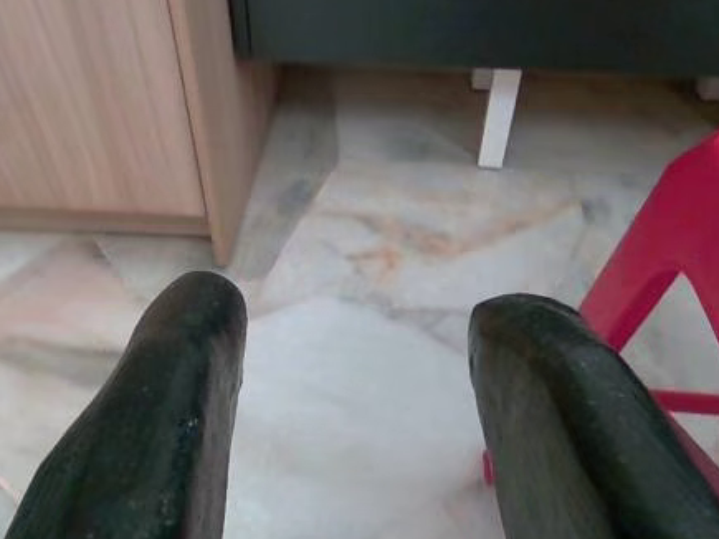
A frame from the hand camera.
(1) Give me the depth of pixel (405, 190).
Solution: That's 40.9 in.
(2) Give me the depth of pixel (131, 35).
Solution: That's 26.5 in.
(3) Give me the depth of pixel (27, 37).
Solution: That's 26.7 in.
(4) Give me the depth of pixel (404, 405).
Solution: That's 30.0 in.
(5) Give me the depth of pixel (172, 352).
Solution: That's 2.9 in.
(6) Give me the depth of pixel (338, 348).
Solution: That's 32.2 in.
